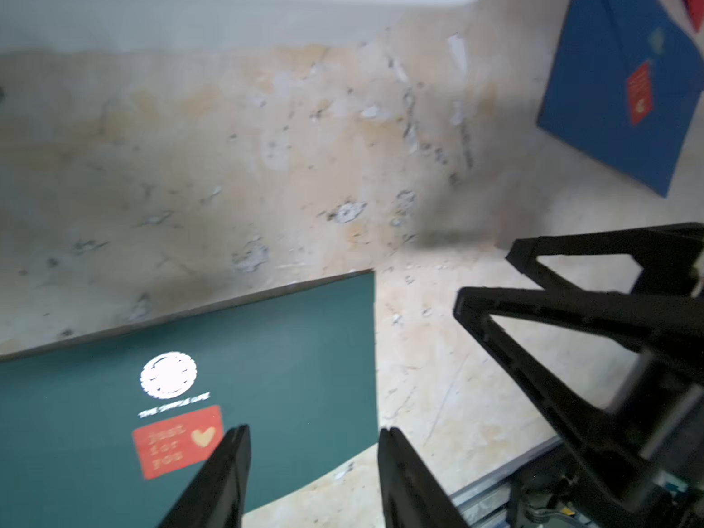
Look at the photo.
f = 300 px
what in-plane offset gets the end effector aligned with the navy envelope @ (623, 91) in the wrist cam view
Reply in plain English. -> Just 239 mm to the right and 98 mm up.
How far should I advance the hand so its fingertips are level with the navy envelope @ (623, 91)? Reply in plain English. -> 209 mm.
